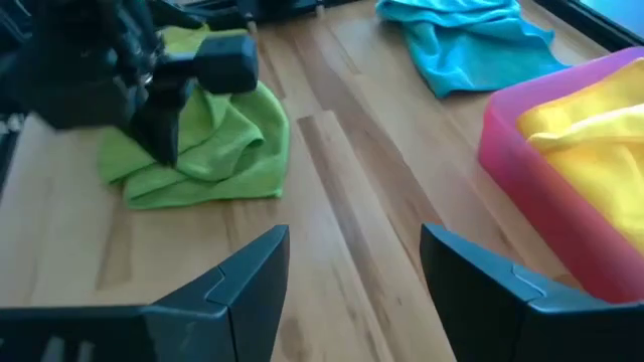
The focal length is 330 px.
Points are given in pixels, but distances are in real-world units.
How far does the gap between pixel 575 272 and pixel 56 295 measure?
1.404 feet

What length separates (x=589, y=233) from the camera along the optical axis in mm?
234

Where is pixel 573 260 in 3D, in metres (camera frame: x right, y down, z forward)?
(0.197, 0.063, 0.256)

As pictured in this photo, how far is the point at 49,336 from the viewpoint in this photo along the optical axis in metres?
0.036

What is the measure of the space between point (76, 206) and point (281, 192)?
0.683ft

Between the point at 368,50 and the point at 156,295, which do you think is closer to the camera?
the point at 156,295

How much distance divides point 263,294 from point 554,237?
281 mm

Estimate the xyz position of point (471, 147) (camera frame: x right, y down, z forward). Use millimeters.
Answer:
(157, -37, 346)

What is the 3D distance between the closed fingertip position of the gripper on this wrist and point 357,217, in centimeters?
19.6

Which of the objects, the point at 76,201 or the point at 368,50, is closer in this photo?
the point at 76,201

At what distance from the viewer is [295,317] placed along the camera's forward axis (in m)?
0.254

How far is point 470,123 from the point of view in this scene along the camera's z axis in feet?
1.202

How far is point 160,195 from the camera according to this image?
0.324 meters

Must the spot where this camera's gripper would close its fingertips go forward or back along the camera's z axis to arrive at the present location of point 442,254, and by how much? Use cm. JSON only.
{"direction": "back", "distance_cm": 2.0}

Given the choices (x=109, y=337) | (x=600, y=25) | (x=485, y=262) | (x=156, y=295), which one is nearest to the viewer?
(x=109, y=337)

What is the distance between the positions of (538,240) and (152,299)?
0.331 metres

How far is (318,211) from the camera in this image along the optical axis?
0.309 meters

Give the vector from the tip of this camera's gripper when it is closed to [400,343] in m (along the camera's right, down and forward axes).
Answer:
(0.046, 0.100, 0.129)

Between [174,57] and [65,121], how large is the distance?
0.274 feet

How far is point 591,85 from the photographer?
12.39 inches

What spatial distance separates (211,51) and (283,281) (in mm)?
199

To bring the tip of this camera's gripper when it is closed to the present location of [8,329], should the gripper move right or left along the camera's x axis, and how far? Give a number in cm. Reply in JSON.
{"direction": "left", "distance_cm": 4.5}

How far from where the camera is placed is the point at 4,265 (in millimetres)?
293

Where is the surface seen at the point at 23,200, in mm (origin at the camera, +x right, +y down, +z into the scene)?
(-311, 19, 335)

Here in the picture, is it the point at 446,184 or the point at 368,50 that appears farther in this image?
the point at 368,50

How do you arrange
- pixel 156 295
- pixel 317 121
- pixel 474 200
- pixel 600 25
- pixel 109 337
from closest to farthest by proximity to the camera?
pixel 109 337, pixel 156 295, pixel 474 200, pixel 317 121, pixel 600 25

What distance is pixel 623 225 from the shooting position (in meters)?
0.223
